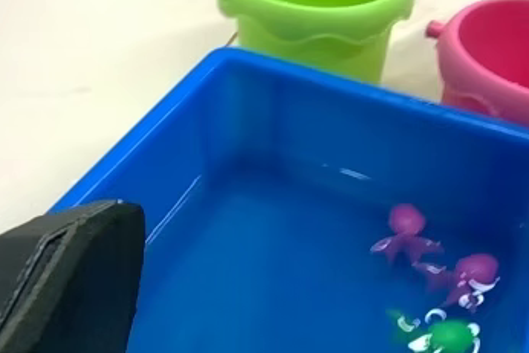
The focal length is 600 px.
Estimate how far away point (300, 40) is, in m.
0.322
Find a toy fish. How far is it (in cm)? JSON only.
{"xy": [408, 222], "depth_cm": 31.2}
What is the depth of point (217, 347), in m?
0.266
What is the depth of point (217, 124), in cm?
31.7
